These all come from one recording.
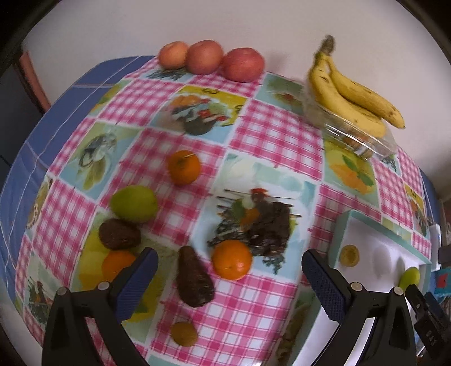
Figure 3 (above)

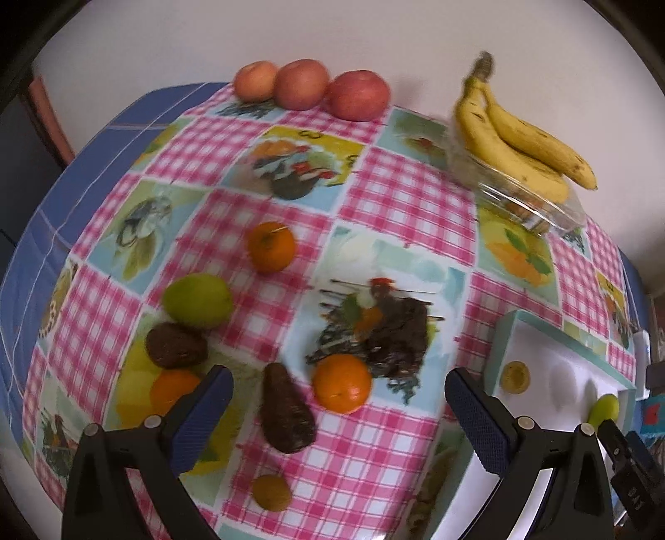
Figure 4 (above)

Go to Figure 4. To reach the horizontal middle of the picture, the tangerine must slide right.
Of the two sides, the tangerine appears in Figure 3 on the left.
